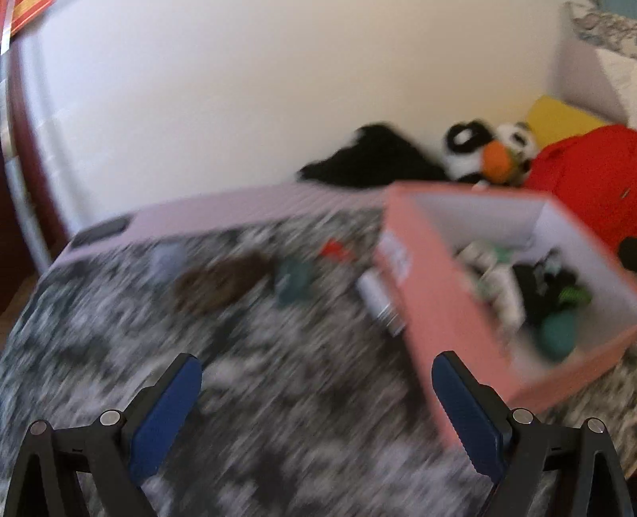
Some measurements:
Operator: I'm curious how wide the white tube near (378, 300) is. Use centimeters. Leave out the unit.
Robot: 3.1
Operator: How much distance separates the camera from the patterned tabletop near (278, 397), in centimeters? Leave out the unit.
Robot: 26.1
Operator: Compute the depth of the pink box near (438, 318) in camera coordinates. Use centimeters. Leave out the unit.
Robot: 24.1
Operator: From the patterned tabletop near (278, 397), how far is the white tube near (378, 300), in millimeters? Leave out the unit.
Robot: 167
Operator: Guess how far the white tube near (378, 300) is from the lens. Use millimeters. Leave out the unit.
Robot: 326
